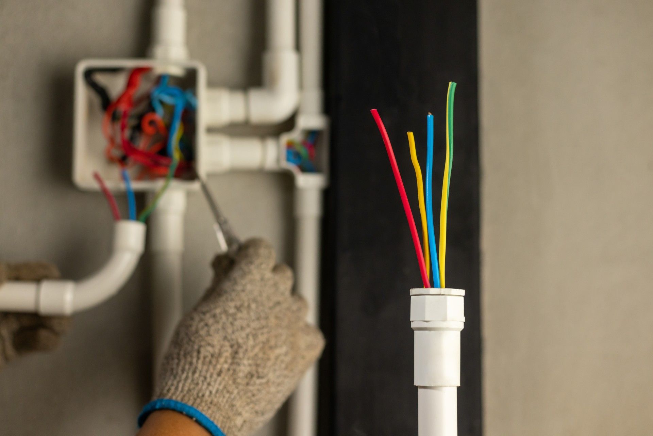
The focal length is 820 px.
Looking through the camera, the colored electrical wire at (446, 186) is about 386 mm away.
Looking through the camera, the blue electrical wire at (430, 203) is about 396 mm away.
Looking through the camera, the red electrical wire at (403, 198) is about 391 mm away.
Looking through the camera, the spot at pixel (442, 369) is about 376 mm away.
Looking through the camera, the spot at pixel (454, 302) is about 379 mm away.
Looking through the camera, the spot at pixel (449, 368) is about 377 mm away.
